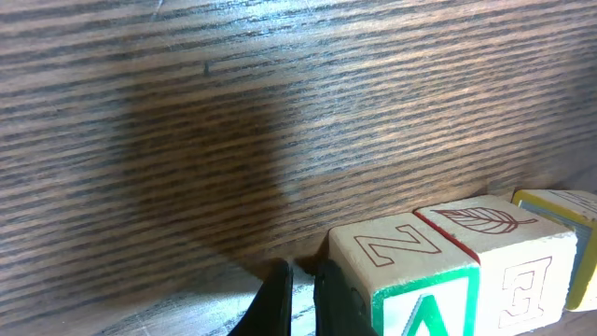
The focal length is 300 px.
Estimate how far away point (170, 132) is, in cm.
7.6
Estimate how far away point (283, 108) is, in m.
0.081
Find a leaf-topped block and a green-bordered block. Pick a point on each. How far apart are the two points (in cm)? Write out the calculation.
Leaf-topped block: at (520, 246), depth ≈ 7.6 cm
Green-bordered block: at (411, 273), depth ≈ 7.2 cm
Offset in the image plane ≈ 3.0 cm
Depth offset = 7.6 − 7.2 = 0.4 cm
Straight-line distance = √(offset in the image plane² + depth offset²) = √(3.0² + 0.4²) = 3.0 cm
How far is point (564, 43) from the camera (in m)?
0.097
